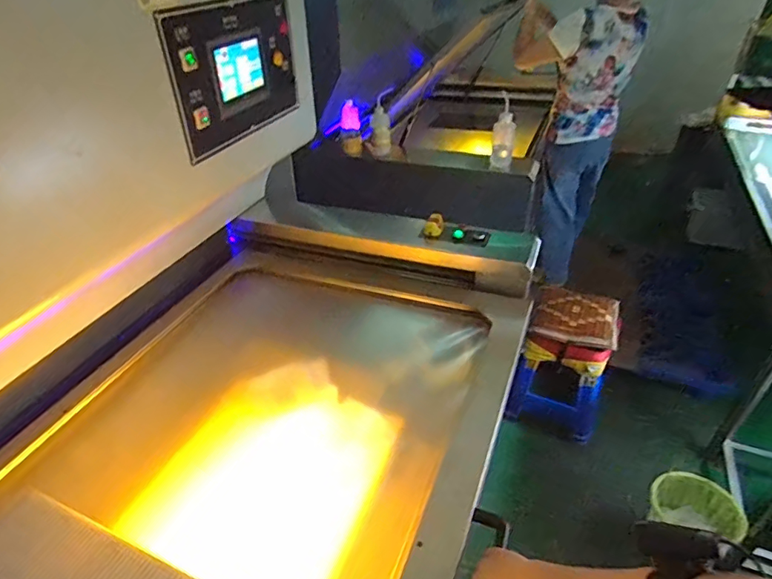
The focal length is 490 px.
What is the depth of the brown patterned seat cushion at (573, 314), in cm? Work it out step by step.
Edges: (531, 311), (619, 330)
Actual size ≈ 32.5 cm
Size in the image = √((619 − 531)² + (330 − 311)²) = 90 px
Depth = focal length × actual size / size in the image = 490 × 32.5 / 90 = 176.9 cm
